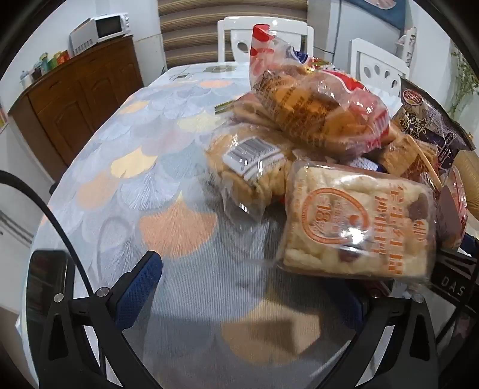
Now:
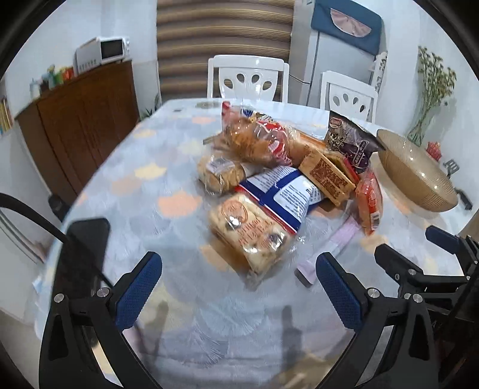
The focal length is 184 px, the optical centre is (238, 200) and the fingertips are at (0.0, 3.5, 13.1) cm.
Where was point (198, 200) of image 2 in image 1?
[209, 221]
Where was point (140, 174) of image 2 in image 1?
[118, 169]
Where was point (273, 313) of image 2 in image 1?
out of view
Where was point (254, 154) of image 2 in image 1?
[326, 133]
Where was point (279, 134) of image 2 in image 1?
[371, 98]
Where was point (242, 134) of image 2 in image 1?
[299, 91]
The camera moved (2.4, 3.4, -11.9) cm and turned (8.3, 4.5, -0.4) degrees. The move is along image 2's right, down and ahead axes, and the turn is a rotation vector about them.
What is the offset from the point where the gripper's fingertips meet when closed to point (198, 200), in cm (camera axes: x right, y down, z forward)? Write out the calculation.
Same point in image 1: (209, 221)
Lens distortion: small
With the camera's turn undone = (209, 221) rotated by (-8.3, -4.5, 0.4) degrees = (193, 249)
Disparity in y = 249 − 200 = 49 px
Pixels from centre = 249 − 200 = 49 px
Depth = (focal length × move down − pixels from centre × move ahead) ÷ disparity = (184 × 3.4 − 49 × (-11.9)) ÷ 49 = (625.6 − (-583.1)) ÷ 49 = 1208.7 ÷ 49 = 24.7 cm
Right of the camera = (x − centre x) × depth ÷ focal length = (198 − 238) × 24.7 ÷ 184 = -5.4 cm
Down from the camera = (y − centre y) × depth ÷ focal length = (200 − 200) × 24.7 ÷ 184 = 0.0 cm
From the fingertips = (right, down, depth) − fingertips = (-5.4, 0.0, 24.7) − (0.0, 3.5, 13.1) = (-5.4, -3.5, 11.6) cm
If I closed now, would that point be between the fingertips? no
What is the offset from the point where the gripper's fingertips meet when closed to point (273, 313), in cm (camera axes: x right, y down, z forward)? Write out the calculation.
Same point in image 1: out of view, so can't triangulate
Depth ≈ 15.0 cm
Right of the camera ≈ 3.4 cm
Down from the camera ≈ 10.7 cm
From the fingertips = (right, down, depth) − fingertips = (3.4, 10.7, 15.0) − (0.0, 3.5, 13.1) = (3.4, 7.2, 1.9) cm
If I closed now, would that point be between the fingertips? no
